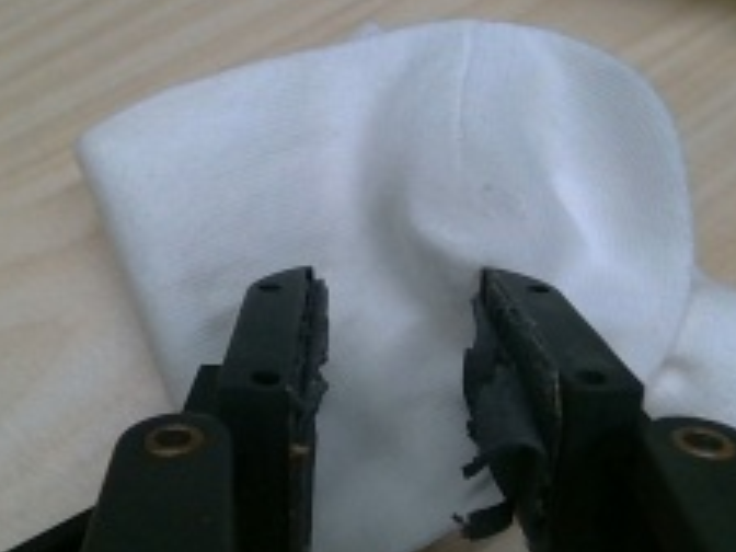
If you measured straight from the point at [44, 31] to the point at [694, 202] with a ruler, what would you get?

My estimate is 134 mm.

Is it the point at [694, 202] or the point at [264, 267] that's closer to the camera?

The point at [264, 267] sits closer.

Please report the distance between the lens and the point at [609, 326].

It's about 95 mm away.

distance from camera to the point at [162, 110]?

102 mm or so.

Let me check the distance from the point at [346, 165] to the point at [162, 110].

My estimate is 28 mm.

